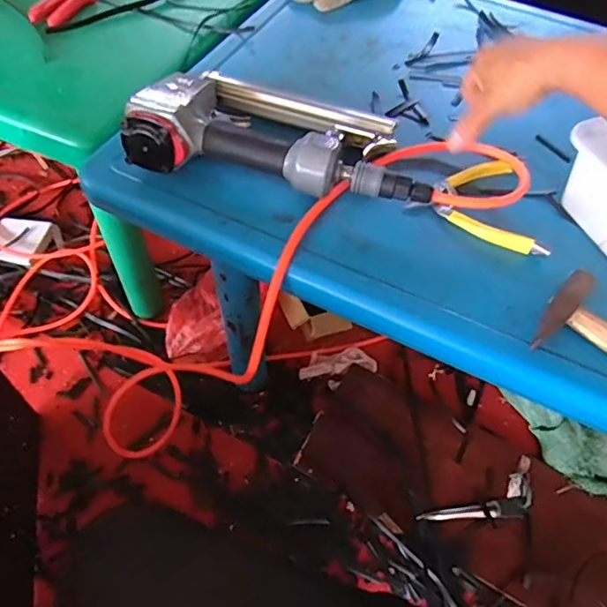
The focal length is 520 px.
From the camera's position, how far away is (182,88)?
1.633 ft

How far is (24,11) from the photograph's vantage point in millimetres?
675

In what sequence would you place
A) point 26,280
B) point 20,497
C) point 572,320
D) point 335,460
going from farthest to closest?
point 26,280, point 335,460, point 20,497, point 572,320

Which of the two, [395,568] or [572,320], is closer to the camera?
[572,320]

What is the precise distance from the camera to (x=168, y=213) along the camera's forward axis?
48.4cm

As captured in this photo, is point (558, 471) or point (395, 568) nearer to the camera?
point (395, 568)

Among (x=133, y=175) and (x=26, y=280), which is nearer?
(x=133, y=175)

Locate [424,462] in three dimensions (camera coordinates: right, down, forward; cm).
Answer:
(19.9, 26.1, 84.5)

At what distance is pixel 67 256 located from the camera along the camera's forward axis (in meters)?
1.028

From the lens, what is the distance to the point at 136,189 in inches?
19.87

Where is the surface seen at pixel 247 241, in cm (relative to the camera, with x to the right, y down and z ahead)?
(-5.1, -5.6, 46.8)

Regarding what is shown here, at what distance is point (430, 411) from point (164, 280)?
0.578 m

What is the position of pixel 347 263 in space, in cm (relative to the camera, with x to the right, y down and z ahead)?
(3.9, -3.6, 46.1)

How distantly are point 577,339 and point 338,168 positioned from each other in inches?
9.86

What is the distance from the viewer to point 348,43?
2.190ft

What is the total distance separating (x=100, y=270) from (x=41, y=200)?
0.276 meters

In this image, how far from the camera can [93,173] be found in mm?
511

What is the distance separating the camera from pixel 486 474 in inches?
33.21

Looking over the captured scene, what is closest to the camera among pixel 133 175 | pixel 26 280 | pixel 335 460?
pixel 133 175

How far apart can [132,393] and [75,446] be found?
0.396 feet

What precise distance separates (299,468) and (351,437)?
103mm

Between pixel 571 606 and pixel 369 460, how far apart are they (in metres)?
0.349

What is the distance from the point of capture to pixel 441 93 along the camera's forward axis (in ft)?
2.024
